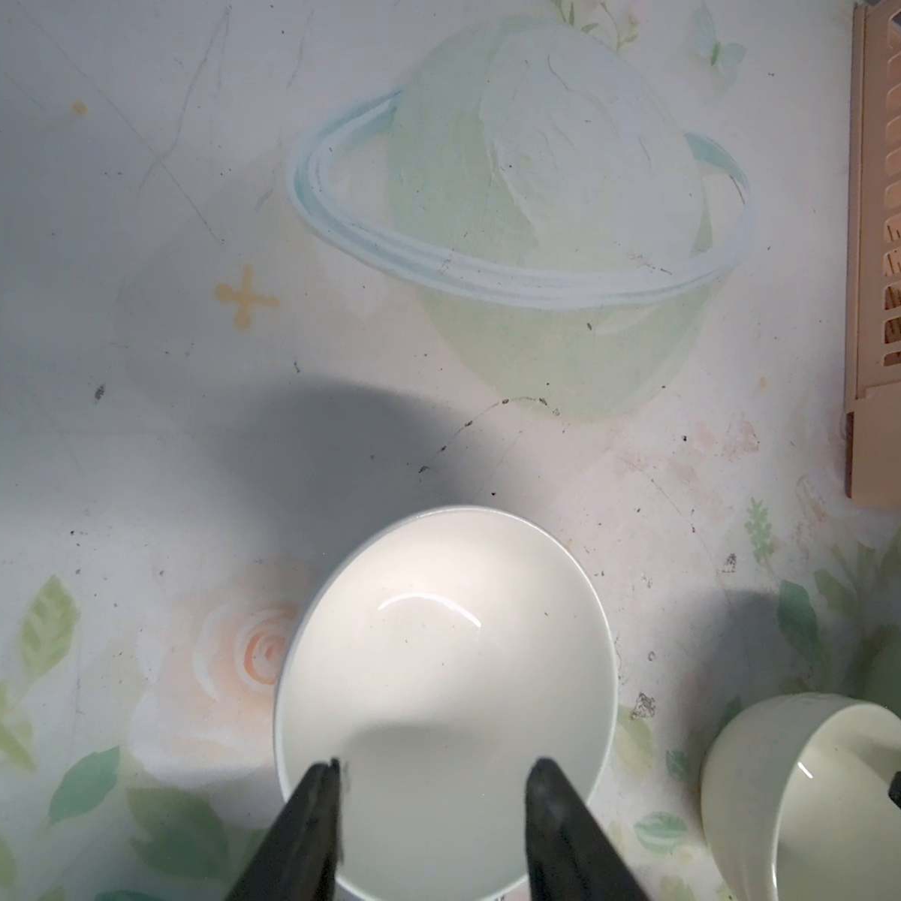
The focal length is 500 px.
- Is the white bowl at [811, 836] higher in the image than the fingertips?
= no
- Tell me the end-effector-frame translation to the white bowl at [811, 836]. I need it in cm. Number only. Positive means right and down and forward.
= (20.8, 19.9, 10.2)
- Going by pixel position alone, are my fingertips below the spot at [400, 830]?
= no
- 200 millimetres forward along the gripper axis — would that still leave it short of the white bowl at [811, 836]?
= no
